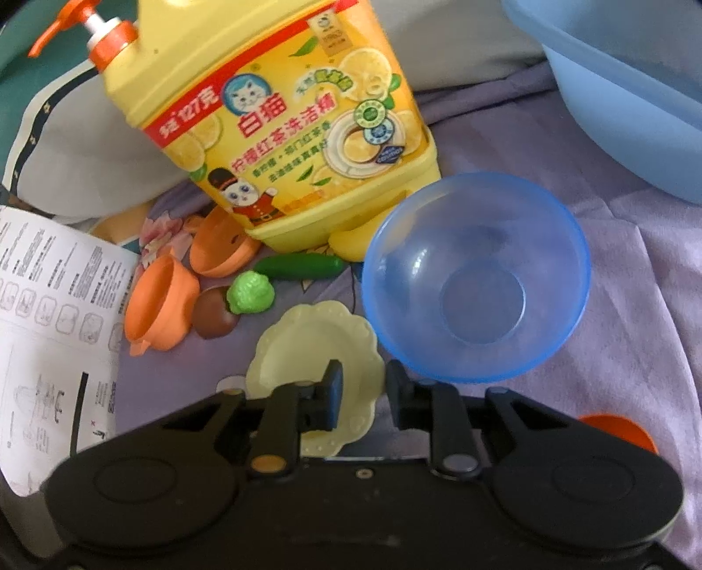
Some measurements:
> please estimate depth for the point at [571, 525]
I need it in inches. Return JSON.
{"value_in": 1.3}
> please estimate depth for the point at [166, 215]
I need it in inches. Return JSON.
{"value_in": 13.0}
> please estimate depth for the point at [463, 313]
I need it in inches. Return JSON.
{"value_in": 6.8}
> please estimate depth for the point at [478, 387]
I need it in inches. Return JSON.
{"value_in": 6.0}
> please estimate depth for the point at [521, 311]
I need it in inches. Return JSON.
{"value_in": 6.3}
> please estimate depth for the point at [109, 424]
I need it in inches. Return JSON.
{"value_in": 11.4}
